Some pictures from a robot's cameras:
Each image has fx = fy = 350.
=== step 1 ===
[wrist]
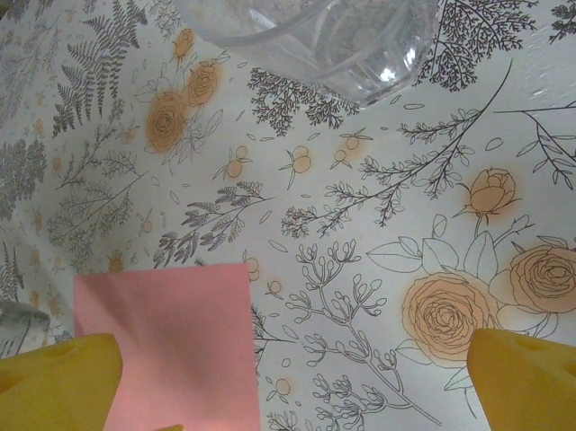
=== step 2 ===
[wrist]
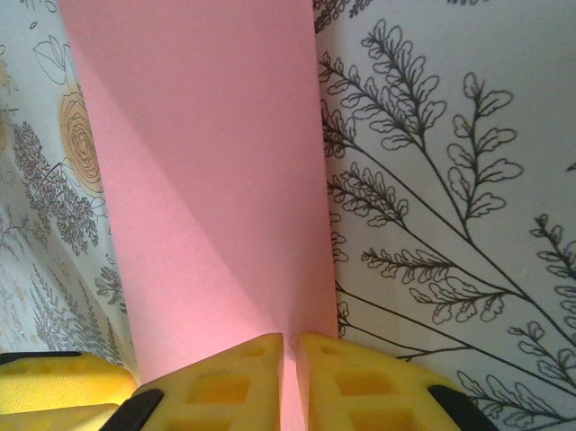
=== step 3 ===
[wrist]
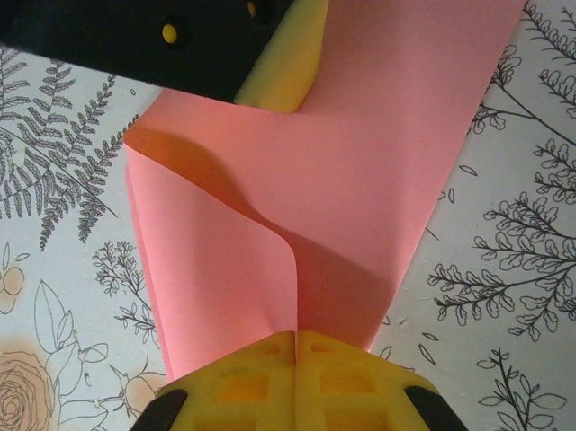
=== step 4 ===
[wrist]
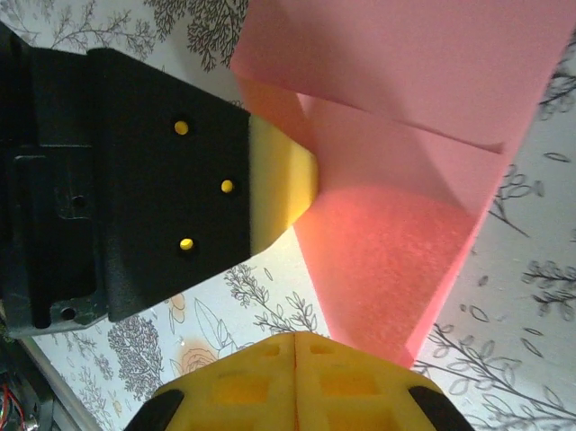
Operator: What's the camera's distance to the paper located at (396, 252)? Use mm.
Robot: 106 mm
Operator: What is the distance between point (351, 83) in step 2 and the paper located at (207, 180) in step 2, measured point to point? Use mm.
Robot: 48 mm
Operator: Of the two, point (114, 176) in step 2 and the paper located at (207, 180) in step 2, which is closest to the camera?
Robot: The paper located at (207, 180) in step 2
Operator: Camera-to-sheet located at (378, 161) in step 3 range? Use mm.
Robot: 98 mm
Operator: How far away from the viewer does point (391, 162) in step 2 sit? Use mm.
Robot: 64 mm
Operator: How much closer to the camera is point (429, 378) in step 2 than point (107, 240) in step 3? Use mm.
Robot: 56 mm
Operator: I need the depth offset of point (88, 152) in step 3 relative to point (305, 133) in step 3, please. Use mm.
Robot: 26 mm
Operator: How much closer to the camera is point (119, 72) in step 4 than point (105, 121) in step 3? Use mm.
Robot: 60 mm
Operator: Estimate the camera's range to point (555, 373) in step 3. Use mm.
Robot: 80 mm
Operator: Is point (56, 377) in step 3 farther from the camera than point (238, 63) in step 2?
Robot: Yep
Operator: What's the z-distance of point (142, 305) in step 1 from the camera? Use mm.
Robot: 257 mm
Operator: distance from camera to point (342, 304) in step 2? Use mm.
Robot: 80 mm
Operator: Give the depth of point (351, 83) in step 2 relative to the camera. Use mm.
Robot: 64 mm
